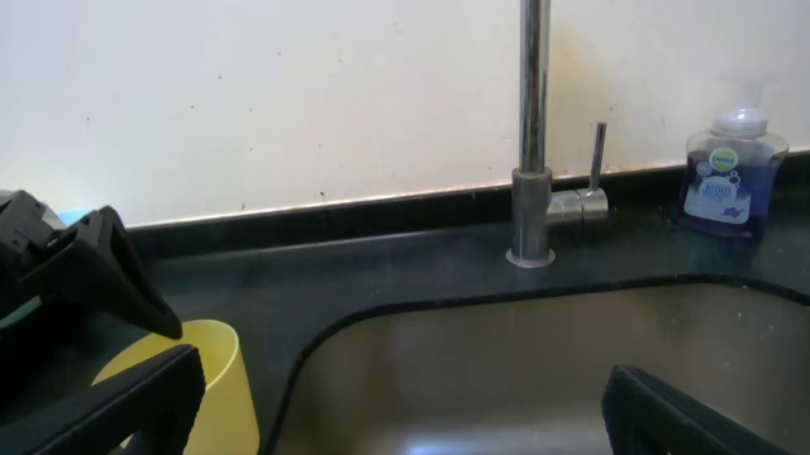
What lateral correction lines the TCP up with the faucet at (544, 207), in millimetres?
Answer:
I'd say 123 millimetres right.
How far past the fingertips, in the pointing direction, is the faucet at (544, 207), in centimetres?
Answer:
Still 27.2 centimetres.
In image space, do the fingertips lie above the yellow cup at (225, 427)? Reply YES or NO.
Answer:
YES.
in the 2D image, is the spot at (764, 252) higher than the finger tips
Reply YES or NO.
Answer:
YES.
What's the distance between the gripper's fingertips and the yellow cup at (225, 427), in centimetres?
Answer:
It measures 17.2 centimetres.
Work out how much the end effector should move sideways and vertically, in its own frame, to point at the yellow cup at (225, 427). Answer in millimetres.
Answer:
It's 97 millimetres left and 122 millimetres down in the gripper's frame.
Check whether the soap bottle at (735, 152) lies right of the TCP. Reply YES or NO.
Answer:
YES
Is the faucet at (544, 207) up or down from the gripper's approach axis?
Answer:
In gripper coordinates, the vertical direction toward the faucet at (544, 207) is down.
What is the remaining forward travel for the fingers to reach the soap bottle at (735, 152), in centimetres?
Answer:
31.0 centimetres from the fingertips.
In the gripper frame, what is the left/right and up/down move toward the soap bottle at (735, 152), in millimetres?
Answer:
Go 305 millimetres right and 40 millimetres down.
